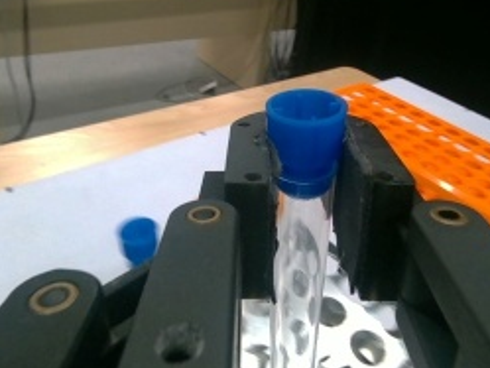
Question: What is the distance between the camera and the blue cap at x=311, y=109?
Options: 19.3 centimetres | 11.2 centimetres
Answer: 11.2 centimetres

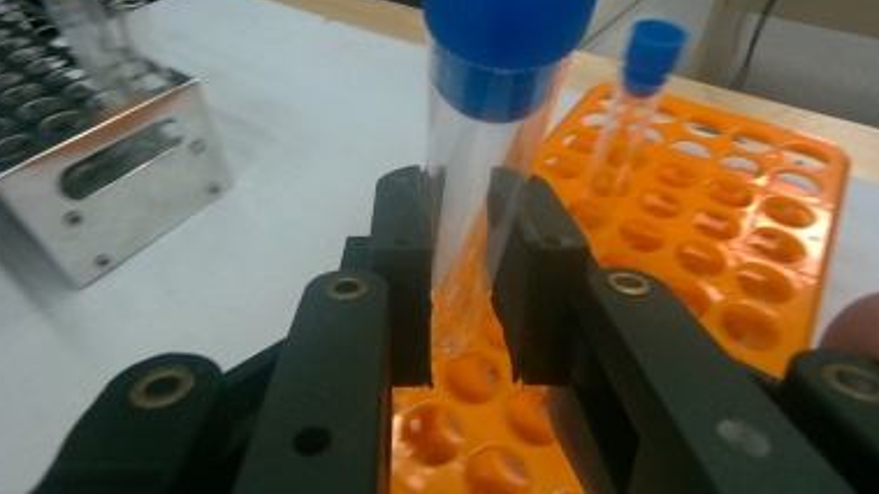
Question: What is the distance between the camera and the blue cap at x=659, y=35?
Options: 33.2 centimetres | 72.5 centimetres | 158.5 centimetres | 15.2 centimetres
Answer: 15.2 centimetres

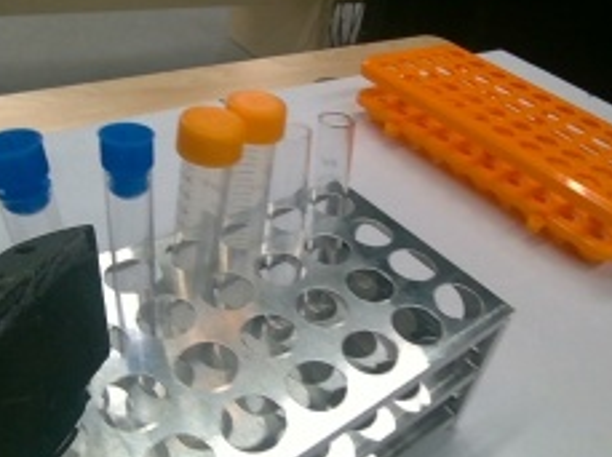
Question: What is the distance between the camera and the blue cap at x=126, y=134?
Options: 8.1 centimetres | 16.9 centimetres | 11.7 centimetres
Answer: 16.9 centimetres

